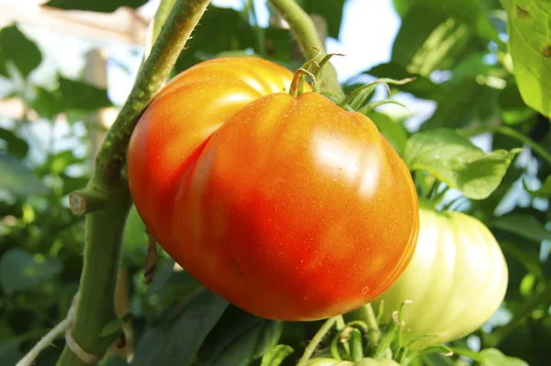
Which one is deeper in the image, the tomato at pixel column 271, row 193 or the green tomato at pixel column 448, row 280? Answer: the green tomato
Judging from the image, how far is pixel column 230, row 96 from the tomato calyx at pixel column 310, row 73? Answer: approx. 3.0 centimetres
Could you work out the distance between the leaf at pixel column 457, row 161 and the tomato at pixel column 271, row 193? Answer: approx. 10.7 centimetres
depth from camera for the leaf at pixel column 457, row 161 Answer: approx. 32.5 centimetres
